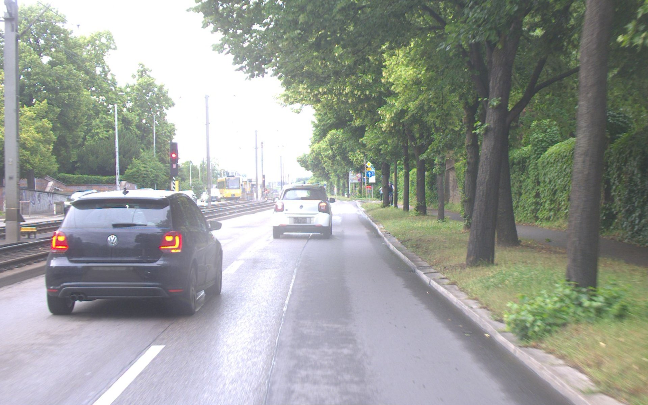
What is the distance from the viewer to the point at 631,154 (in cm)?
2784

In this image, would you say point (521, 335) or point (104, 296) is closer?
point (521, 335)

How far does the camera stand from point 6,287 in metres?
16.4

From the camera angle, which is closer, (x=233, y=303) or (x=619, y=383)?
(x=619, y=383)

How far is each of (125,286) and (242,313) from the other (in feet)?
6.44

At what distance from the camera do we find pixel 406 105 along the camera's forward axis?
4147 centimetres

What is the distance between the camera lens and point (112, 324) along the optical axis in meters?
12.4

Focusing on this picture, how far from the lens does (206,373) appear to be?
368 inches

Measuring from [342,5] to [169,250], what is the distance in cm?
993

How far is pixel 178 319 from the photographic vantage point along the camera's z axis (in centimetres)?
1228

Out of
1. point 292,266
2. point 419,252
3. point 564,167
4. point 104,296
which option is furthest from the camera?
point 564,167

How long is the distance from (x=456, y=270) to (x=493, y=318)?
224 inches

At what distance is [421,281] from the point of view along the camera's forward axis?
716 inches

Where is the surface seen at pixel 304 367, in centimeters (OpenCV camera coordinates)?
(-14, 141, 972)

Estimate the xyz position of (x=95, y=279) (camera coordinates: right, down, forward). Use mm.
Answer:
(-2330, 830, 11905)

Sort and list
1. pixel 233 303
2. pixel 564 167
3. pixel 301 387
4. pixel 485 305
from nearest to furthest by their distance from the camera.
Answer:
pixel 301 387
pixel 485 305
pixel 233 303
pixel 564 167

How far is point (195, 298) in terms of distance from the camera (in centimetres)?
1263

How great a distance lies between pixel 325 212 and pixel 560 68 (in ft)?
29.8

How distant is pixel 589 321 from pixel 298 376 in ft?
9.24

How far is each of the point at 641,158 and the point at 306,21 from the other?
1059 cm

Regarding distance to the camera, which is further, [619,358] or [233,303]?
[233,303]

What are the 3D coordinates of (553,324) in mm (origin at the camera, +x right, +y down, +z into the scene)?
(2089, 1125, 10424)

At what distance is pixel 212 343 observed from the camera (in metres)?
11.0
